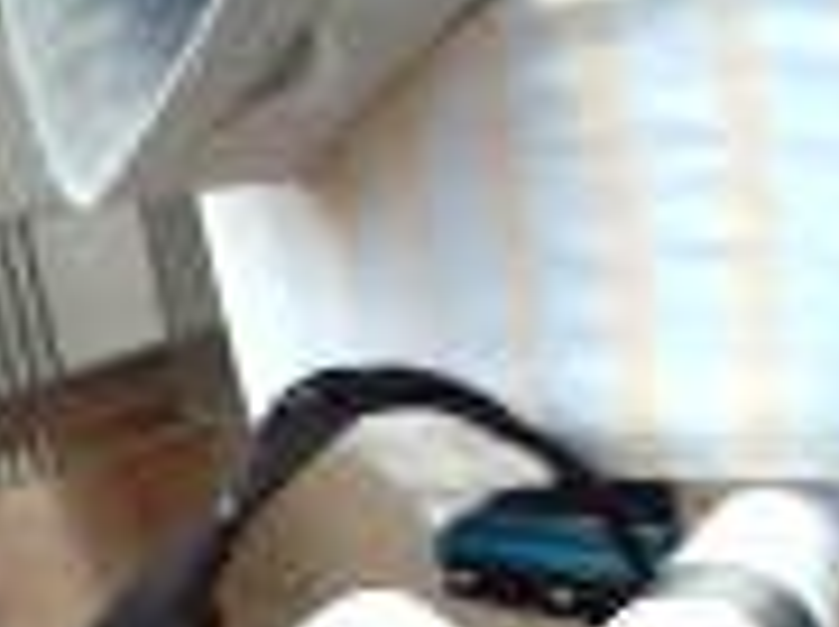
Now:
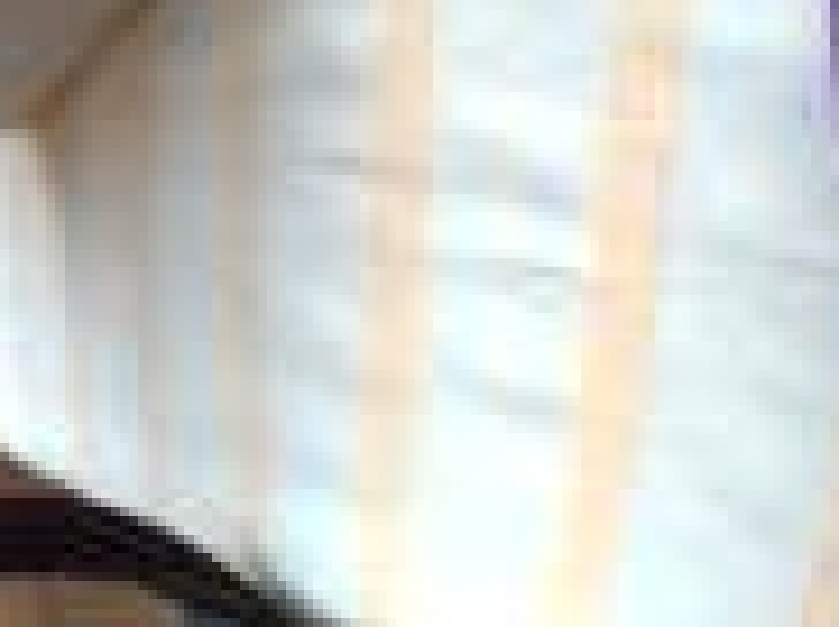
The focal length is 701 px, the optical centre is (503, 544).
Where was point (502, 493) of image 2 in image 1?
[707, 304]
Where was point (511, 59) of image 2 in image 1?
[666, 75]
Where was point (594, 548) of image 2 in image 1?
[767, 317]
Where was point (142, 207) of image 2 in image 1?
[422, 207]
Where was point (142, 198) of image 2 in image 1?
[421, 201]
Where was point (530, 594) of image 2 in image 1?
[735, 361]
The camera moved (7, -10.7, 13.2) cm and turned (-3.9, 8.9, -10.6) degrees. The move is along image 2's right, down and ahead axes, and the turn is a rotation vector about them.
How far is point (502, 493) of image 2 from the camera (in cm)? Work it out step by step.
Same point in image 1: (707, 304)
Lens distortion: too large to triangulate
Depth by eye ≈ 19.1 cm
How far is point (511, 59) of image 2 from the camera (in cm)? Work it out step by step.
Same point in image 1: (666, 75)
Lens distortion: too large to triangulate
Depth by eye ≈ 14.3 cm
